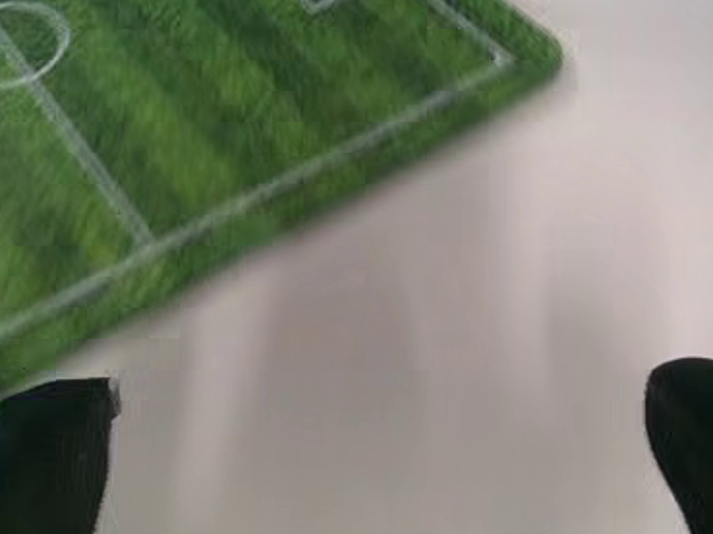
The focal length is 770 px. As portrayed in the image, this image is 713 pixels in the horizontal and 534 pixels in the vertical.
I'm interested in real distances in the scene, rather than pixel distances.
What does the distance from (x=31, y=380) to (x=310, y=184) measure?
0.255 feet

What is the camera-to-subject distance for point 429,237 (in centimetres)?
17.8

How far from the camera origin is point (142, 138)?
198 millimetres

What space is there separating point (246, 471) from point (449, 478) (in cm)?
3.9

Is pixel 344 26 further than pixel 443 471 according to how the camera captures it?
Yes

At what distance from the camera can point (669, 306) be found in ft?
0.537

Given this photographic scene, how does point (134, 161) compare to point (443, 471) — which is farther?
point (134, 161)

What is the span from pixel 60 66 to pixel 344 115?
82 mm

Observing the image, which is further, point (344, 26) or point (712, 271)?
point (344, 26)

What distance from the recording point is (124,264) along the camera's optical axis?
17.3cm

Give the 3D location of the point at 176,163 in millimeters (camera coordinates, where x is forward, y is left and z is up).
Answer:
(192, 45, 25)

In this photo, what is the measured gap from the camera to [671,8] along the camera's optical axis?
0.223 metres

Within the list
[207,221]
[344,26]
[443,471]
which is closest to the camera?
[443,471]

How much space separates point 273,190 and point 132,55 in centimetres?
6.6

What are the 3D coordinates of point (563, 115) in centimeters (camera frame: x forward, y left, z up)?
(20.1, -5.3, 3.9)

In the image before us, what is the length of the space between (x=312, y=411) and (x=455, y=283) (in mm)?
44

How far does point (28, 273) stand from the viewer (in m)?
0.172

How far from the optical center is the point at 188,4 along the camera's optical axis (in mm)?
231

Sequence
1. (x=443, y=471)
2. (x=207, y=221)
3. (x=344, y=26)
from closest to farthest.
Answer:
(x=443, y=471)
(x=207, y=221)
(x=344, y=26)

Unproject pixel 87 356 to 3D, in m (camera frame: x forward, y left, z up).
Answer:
(0.159, 0.056, -0.019)

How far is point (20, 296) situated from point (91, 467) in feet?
0.290

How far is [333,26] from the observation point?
22.3cm

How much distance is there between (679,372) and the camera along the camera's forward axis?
0.316 feet
